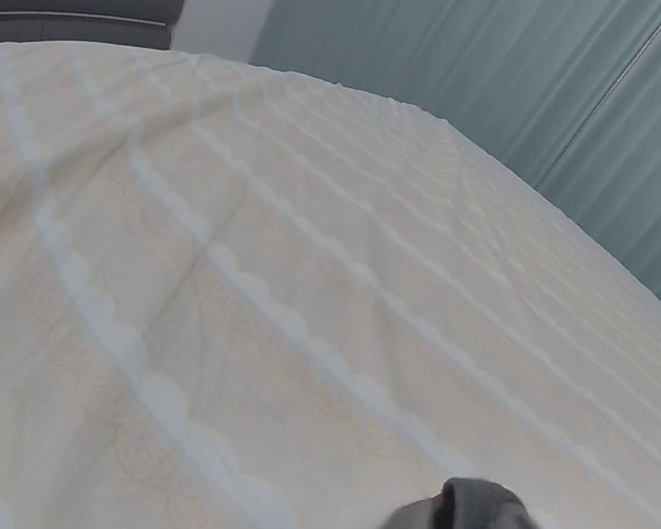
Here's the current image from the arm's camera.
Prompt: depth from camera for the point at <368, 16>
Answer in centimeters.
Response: I'd say 150.1 cm.

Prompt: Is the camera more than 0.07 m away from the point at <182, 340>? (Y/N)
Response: Y

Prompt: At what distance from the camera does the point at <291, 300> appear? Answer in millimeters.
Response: The depth is 210 mm.

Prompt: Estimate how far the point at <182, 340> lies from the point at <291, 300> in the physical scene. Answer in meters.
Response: Around 0.064 m.

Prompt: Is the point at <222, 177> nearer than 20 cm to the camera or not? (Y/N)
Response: N

